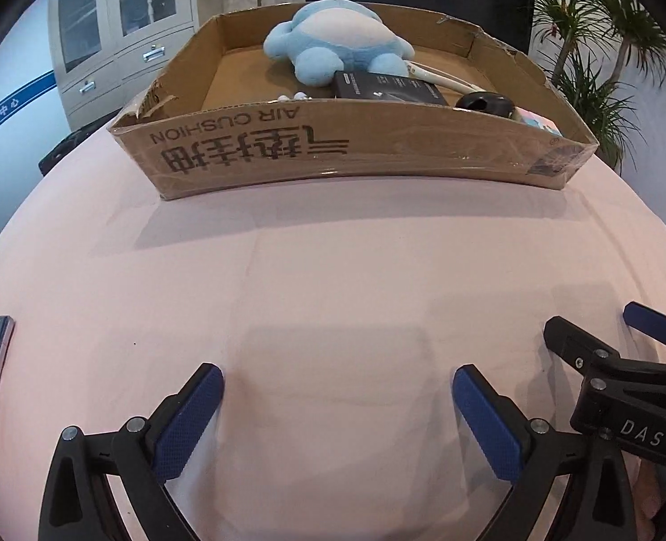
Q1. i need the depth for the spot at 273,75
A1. About 0.231 metres.

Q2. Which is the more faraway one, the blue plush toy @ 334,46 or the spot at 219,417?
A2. The blue plush toy @ 334,46.

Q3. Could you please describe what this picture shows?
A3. The picture shows black gripper jaws with blue pads over a table covered in pale pink cloth, with an open cardboard box holding a light blue plush toy and other small items at the far side, and cabinets and green plants in the background.

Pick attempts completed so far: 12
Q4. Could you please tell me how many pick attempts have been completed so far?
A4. So far, 12 pick attempts have been completed.

